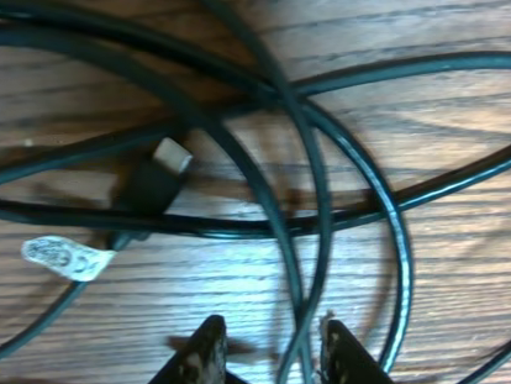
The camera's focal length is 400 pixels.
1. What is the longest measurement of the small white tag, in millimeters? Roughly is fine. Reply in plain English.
It's 20 millimeters long.
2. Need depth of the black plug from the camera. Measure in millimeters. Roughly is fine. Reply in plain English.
About 99 millimeters from the camera.
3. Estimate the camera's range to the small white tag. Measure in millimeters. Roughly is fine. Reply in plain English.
98 millimeters, roughly.
